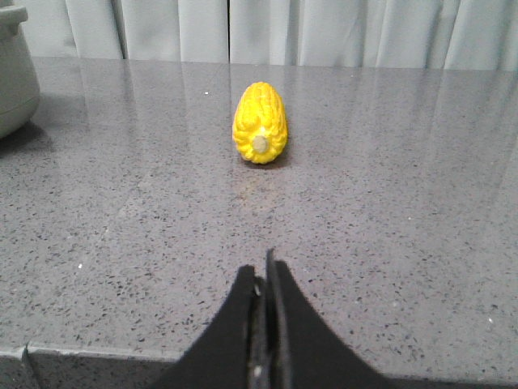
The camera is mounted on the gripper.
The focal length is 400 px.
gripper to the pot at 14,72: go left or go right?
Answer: left
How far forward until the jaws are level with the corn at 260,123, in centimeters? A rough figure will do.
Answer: 24
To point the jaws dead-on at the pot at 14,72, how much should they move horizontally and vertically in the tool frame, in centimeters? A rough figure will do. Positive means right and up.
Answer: (-22, 4)
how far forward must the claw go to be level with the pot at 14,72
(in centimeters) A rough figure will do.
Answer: 28
